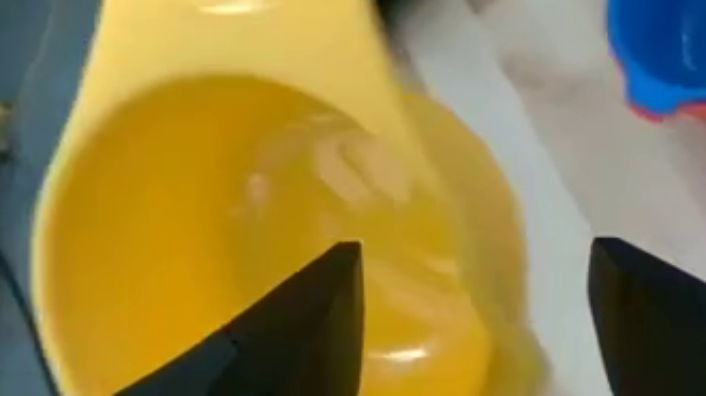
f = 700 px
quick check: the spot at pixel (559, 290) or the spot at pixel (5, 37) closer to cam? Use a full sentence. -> In the comparison between the spot at pixel (559, 290) and the spot at pixel (5, 37), the closer to the camera is the spot at pixel (559, 290).
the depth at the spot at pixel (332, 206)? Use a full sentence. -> Relative to the camera, the spot at pixel (332, 206) sits at a depth of 13.8 cm.
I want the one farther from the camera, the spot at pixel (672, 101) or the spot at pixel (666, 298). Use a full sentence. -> Between the spot at pixel (672, 101) and the spot at pixel (666, 298), the more distant from the lens is the spot at pixel (672, 101).
